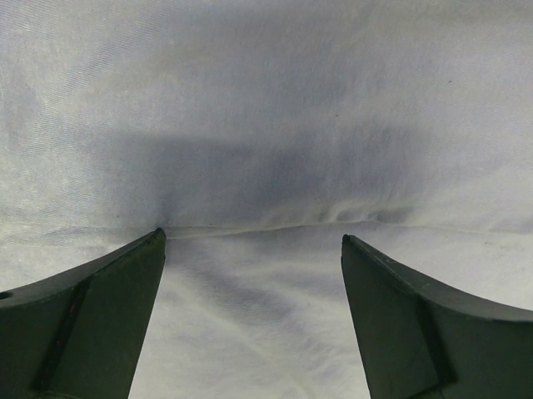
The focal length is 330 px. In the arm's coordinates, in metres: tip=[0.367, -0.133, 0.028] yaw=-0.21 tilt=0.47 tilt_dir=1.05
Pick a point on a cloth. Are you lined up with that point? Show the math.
Cloth: pixel (261, 129)
Spot straight below the gripper: (249, 224)
Gap right in the image ≈ 0.006 m
Gap up in the image ≈ 0.048 m
Image right, in the arm's axes = (cos(yaw), sin(yaw)) = (cos(-0.21), sin(-0.21)) = (0.978, -0.208)
Image up, in the arm's axes = (-sin(yaw), cos(yaw)) = (0.208, 0.978)
Move = gap right × image right + gap up × image up = 0.006 × (0.978, -0.208) + 0.048 × (0.208, 0.978) = (0.016, 0.046) m
New position = tip + move = (0.367, -0.133) + (0.016, 0.046) = (0.383, -0.087) m
Length of the move = √(0.016² + 0.046²) = 0.049 m
Lined up (within 0.02 m)? 0.049 ≥ 0.02, so no
